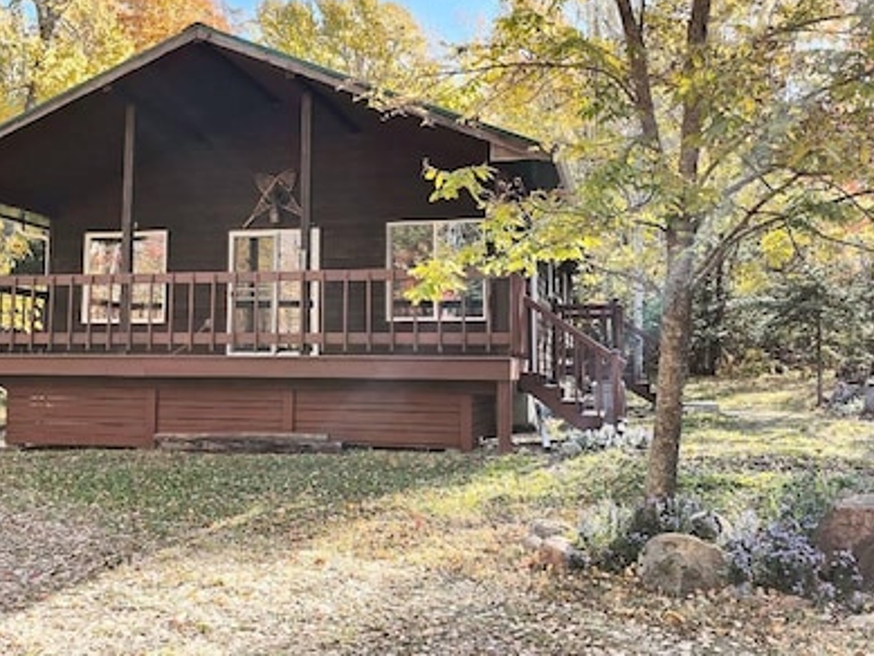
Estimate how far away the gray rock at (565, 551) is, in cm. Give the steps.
Edges: (536, 553), (585, 553)
Actual span ≈ 31.8 cm
Span in the image = 585 − 536 = 49 px
Focal length ≈ 890 px
Depth = focal length × actual span ÷ span in the image = 890 × 31.8 ÷ 49 = 577.6 cm
